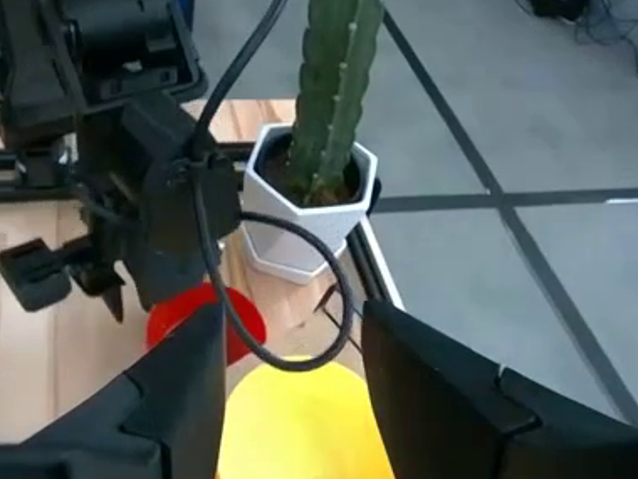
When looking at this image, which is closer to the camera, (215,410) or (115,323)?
(215,410)

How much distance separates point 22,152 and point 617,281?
206.3cm

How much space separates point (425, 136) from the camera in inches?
93.18

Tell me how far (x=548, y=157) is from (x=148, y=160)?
97.00 inches

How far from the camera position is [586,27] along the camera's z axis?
3412 mm

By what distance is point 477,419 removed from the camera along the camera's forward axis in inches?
2.74

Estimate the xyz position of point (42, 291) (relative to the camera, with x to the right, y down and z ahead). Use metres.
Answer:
(-0.186, 0.035, 0.348)

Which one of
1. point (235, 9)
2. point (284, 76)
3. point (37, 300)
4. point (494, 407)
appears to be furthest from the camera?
point (235, 9)

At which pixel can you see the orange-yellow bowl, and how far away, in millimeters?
(308, 444), 361 millimeters

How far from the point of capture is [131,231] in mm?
352

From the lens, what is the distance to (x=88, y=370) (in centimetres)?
51.5

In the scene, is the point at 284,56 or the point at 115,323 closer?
the point at 115,323

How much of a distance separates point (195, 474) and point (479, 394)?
0.04m

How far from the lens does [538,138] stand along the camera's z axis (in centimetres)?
256.2

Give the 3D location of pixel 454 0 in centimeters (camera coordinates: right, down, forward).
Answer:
(77.0, -138.2, 325.6)

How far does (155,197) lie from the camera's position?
0.30 m

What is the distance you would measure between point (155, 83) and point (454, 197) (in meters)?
1.94

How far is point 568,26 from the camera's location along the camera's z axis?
3.38 m
